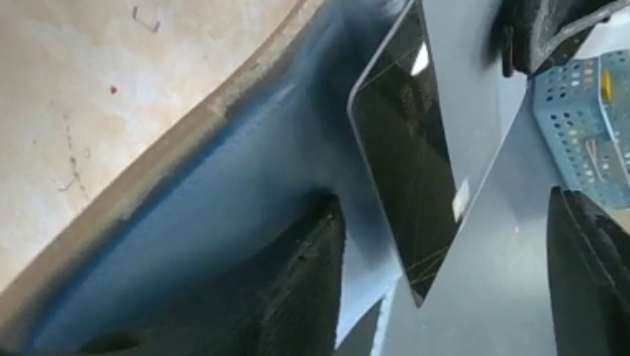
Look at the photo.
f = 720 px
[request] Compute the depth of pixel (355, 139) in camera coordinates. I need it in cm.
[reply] 13.9 centimeters.
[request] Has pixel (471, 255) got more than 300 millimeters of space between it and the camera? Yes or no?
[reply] Yes.
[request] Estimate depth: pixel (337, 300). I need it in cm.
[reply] 13.0 centimeters.
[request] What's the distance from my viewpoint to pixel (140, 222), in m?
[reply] 0.105 meters.
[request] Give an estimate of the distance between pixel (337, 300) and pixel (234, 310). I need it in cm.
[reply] 4.2 centimeters.
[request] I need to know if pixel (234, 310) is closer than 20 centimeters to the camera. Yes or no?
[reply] Yes.
